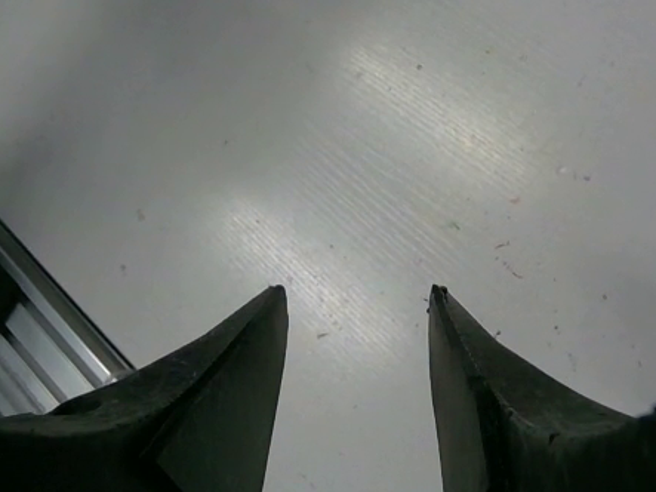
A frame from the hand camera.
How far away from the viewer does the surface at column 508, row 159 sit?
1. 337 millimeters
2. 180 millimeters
1
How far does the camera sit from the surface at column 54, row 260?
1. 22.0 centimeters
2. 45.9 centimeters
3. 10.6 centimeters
2
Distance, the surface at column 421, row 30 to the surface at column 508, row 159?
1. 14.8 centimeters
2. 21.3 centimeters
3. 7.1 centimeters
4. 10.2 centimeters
4
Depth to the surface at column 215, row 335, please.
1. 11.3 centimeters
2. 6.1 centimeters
1
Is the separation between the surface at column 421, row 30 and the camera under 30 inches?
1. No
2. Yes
2
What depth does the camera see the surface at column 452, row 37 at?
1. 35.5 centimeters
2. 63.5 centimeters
1
